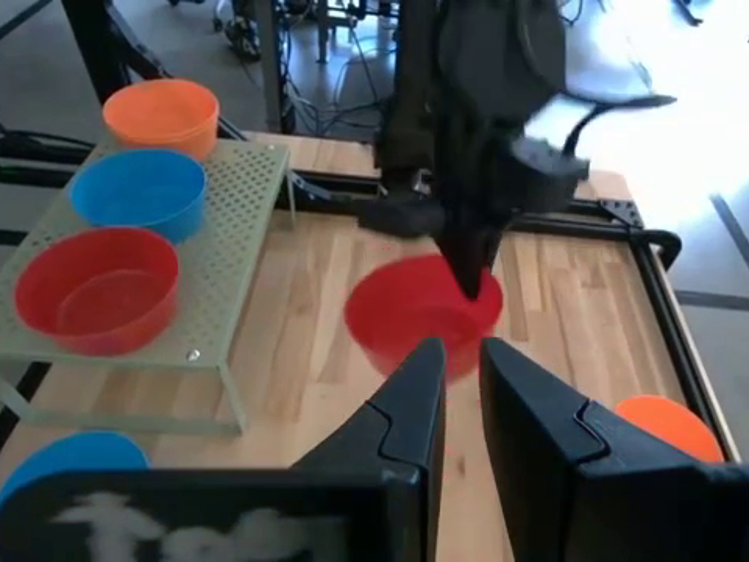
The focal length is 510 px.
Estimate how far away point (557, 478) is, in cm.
6.7
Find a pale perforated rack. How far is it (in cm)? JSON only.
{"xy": [245, 166], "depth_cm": 59.3}
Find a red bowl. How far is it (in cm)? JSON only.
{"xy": [95, 288], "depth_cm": 44.8}
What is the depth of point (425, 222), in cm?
32.5
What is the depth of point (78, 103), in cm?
225.2
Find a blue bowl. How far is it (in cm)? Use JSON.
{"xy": [141, 188], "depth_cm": 52.7}
